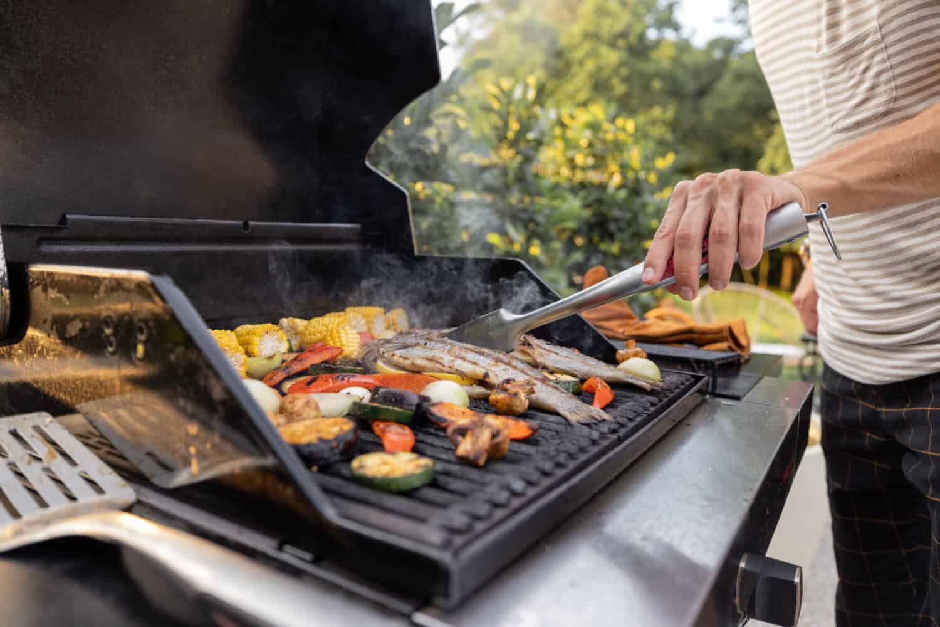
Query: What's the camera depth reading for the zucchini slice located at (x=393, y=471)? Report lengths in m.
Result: 0.560 m.
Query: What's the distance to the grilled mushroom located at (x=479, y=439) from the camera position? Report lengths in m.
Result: 0.598 m.
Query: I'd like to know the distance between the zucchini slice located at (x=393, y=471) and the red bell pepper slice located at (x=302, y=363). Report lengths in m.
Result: 0.334 m.
